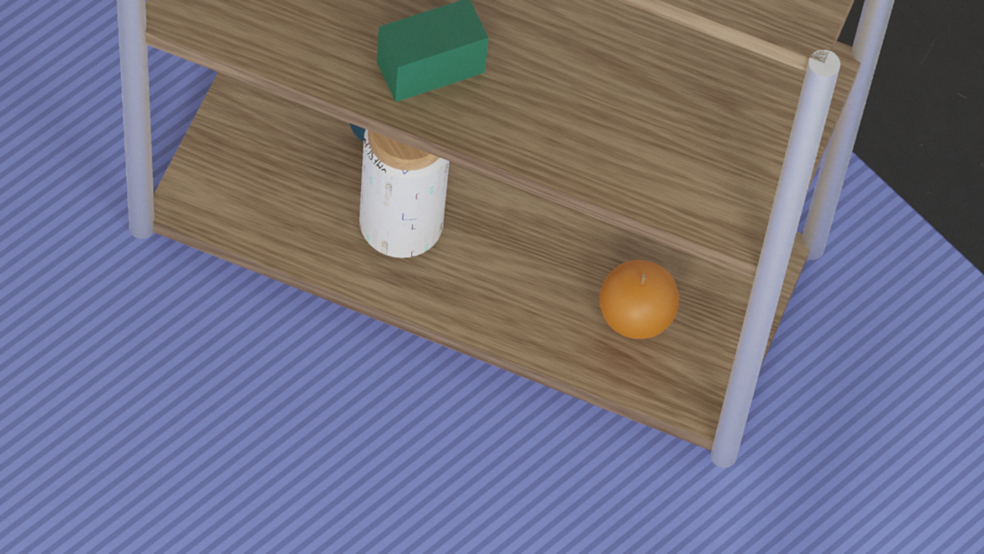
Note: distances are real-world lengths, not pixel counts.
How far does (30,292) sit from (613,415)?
18.08 inches

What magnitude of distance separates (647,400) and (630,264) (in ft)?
0.342

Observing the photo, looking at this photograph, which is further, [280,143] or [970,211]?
[970,211]

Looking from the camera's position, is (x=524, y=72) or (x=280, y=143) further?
(x=280, y=143)

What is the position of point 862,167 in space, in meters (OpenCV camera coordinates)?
(0.295, -0.087, 3.032)

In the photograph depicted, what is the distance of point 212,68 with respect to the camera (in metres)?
2.714

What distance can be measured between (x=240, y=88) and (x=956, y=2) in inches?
55.64

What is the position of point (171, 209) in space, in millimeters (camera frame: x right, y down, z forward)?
(-249, -52, 2959)

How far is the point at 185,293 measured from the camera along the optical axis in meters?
2.944

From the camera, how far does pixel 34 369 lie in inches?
114.38

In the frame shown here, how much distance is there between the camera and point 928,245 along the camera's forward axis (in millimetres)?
3002

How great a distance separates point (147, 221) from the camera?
2.943 meters

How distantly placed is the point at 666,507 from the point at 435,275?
25.6 centimetres

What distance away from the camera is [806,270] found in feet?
9.794

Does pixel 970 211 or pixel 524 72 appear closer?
pixel 524 72

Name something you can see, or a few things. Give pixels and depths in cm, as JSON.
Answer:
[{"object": "jar", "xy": [401, 196], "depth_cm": 286.0}]

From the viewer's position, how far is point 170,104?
302.3cm

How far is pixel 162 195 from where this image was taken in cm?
296.5
